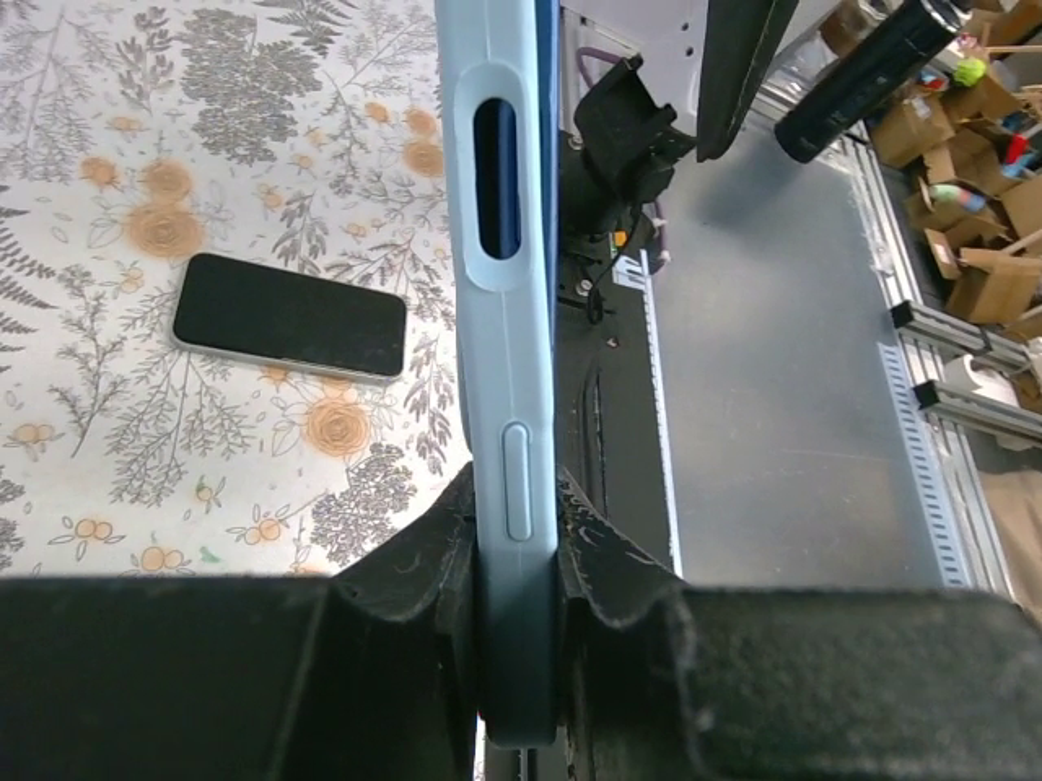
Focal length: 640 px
Question: What's the overall length of the black phone?
Answer: 0.144 metres

Question: What's the range from the camera to the light blue phone case?
Answer: 0.074 metres

